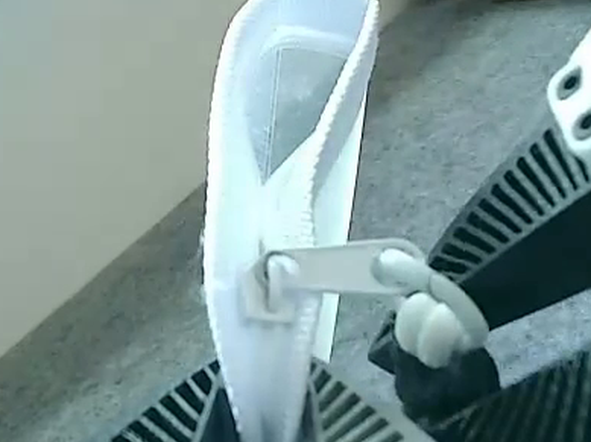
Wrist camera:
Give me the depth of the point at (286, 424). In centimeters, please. 11.9 centimeters
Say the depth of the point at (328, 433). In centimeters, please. 10.3 centimeters
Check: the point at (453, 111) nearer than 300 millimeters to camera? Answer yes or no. No
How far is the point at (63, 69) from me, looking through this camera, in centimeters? 47.7 centimeters
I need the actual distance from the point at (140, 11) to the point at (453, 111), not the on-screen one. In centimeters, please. 23.5 centimeters
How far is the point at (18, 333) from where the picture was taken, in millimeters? 492 millimeters
